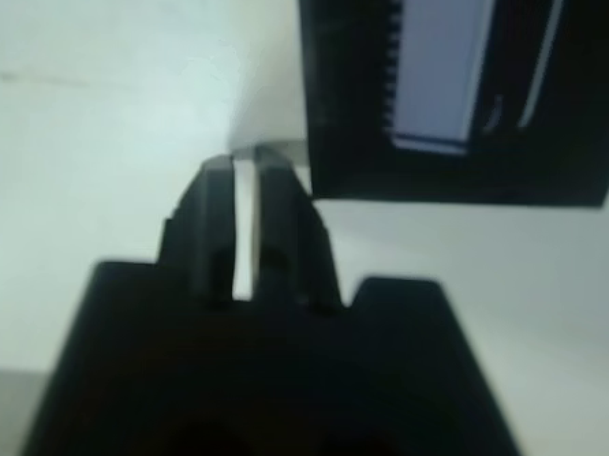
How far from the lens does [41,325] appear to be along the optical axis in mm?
219

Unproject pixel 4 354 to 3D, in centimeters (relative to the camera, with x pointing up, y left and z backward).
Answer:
(-8.7, 20.4, -25.6)

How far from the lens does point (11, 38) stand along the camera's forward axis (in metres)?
0.102

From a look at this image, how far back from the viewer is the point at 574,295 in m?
0.145

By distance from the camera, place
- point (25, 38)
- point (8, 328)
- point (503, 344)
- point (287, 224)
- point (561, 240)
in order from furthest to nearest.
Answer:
point (8, 328) → point (503, 344) → point (561, 240) → point (25, 38) → point (287, 224)

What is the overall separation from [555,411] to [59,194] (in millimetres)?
231

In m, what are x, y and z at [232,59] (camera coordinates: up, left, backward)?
(0.044, 0.018, -0.100)

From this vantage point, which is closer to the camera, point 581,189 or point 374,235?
point 581,189

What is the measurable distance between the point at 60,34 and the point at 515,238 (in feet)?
0.470

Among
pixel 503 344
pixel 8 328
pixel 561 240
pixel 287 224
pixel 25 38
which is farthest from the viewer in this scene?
pixel 8 328

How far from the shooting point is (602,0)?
0.255 ft

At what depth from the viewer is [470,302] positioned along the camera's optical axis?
0.154 m

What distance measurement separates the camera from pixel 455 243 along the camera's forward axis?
0.439ft

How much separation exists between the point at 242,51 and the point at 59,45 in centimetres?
5.4

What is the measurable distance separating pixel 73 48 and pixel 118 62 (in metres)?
0.014

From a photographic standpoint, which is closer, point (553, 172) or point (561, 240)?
point (553, 172)

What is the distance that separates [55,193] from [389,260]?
12.6 centimetres

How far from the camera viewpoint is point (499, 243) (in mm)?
132

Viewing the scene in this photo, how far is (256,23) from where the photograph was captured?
93mm

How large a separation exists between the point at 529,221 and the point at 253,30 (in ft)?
0.304

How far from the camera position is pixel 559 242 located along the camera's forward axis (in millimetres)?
128

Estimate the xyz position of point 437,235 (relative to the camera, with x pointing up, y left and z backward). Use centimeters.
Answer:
(-0.2, -4.0, -13.2)

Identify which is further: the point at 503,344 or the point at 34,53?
the point at 503,344
